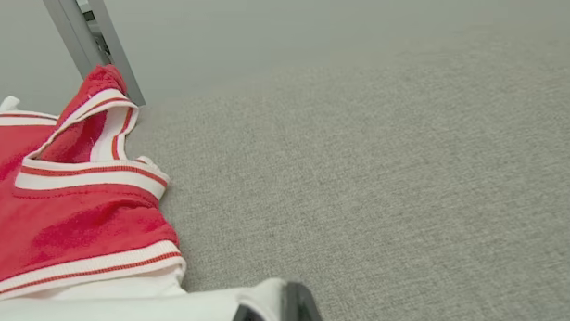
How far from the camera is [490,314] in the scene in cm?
14.9

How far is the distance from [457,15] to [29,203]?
0.67m

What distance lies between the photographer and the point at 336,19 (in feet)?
2.29

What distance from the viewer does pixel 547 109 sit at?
264 millimetres

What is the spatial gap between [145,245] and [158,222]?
0.02m

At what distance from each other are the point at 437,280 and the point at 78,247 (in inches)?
5.87

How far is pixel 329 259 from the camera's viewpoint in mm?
181

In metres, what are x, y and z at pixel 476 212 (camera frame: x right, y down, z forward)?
(0.081, 0.022, 0.195)

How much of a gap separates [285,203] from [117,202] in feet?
0.26

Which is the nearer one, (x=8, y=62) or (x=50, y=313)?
(x=50, y=313)

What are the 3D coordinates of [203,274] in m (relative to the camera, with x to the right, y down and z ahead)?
(-0.034, 0.046, 0.184)

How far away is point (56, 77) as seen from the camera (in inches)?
25.66

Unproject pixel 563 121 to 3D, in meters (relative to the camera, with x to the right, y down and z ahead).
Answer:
(0.145, -0.020, 0.251)

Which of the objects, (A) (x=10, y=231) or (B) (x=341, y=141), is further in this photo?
(B) (x=341, y=141)

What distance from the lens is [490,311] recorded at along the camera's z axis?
0.15 m

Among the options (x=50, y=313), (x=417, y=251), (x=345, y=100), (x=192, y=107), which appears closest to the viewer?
(x=50, y=313)

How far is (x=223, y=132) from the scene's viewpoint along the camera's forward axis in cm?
29.9

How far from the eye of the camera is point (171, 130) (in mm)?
318

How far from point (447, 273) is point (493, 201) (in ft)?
0.16

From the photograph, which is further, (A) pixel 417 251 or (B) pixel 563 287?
(A) pixel 417 251

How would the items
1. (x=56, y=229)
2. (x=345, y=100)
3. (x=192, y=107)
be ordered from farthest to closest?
(x=192, y=107), (x=345, y=100), (x=56, y=229)

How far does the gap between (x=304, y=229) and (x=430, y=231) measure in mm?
53

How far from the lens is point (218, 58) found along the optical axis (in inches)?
27.30
